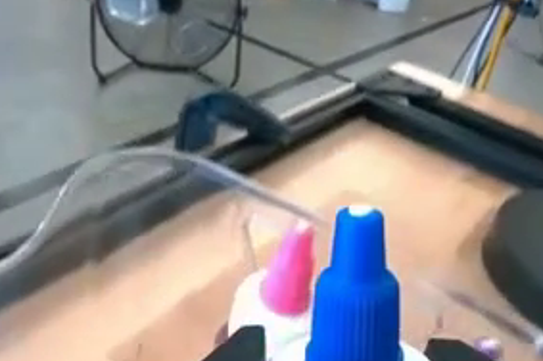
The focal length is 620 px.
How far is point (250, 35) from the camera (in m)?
2.965
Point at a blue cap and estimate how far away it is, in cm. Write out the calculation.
Pixel: (350, 331)
Endpoints: (313, 303), (400, 303)
Size in pixels = 400 − 313 = 87 px
Real size ≈ 1.2 cm
Distance from the camera = focal length × real size ÷ size in pixels = 620 × 1.2 ÷ 87 = 8.6 cm
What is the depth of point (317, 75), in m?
2.759
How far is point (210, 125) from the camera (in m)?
0.442
